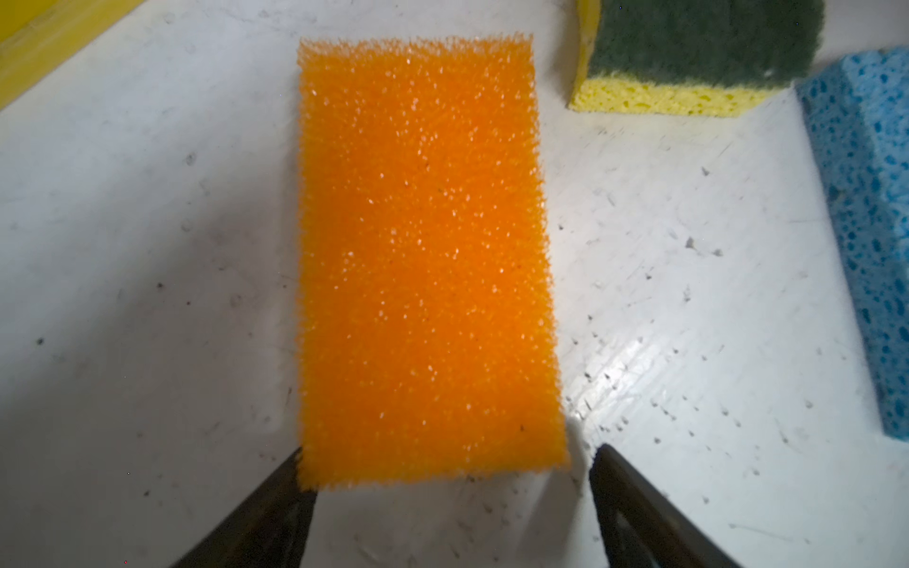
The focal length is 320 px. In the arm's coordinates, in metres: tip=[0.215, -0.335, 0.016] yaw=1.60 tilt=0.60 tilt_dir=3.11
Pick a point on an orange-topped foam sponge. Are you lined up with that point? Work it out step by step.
Orange-topped foam sponge: at (431, 369)
Spot straight below the gripper: (451, 449)
Gap right in the image ~ -0.006 m
Gap up in the image ~ 0.025 m
Image right, in the arm's axes = (cos(yaw), sin(yaw)) = (cos(1.60), sin(1.60)) = (-0.029, 1.000)
Image up, in the arm's axes = (-sin(yaw), cos(yaw)) = (-1.000, -0.029)
Move = gap right * image right + gap up * image up = -0.006 * (-0.029, 1.000) + 0.025 * (-1.000, -0.029) = (-0.025, -0.007) m
Goal = tip + move = (0.215, -0.335) + (-0.025, -0.007) = (0.190, -0.342) m
Length of the move = sqrt((-0.025)**2 + (-0.007)**2) = 0.026 m
Lined up (within 0.02 m)? 0.026 >= 0.02, so no
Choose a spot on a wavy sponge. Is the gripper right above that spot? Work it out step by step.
Wavy sponge: at (683, 56)
Spot straight below the gripper: (451, 449)
Gap right in the image ~ 0.068 m
Gap up in the image ~ 0.111 m
Image right, in the arm's axes = (cos(yaw), sin(yaw)) = (cos(1.60), sin(1.60)) = (-0.029, 1.000)
Image up, in the arm's axes = (-sin(yaw), cos(yaw)) = (-1.000, -0.029)
Move = gap right * image right + gap up * image up = 0.068 * (-0.029, 1.000) + 0.111 * (-1.000, -0.029) = (-0.113, 0.065) m
Goal = tip + move = (0.215, -0.335) + (-0.113, 0.065) = (0.102, -0.270) m
Length of the move = sqrt((-0.113)**2 + 0.065**2) = 0.130 m
Lined up (within 0.02 m)? 0.130 >= 0.02, so no
